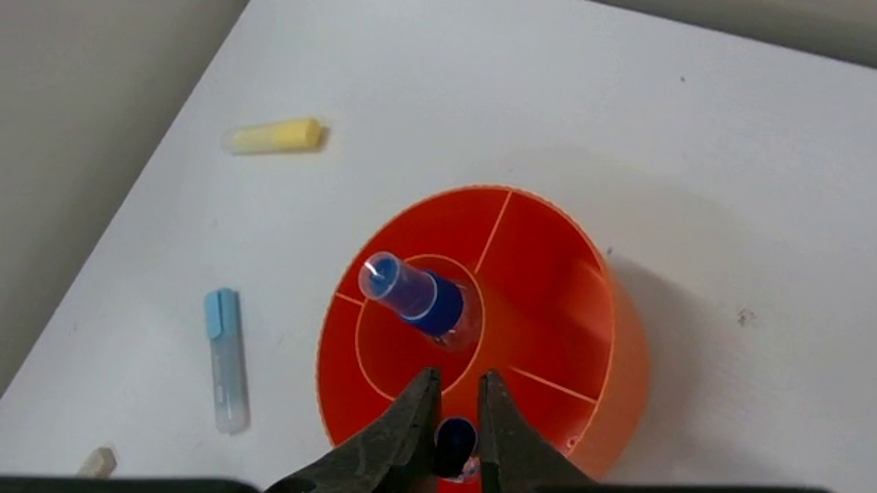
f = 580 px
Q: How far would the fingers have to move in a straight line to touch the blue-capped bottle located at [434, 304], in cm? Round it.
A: 7
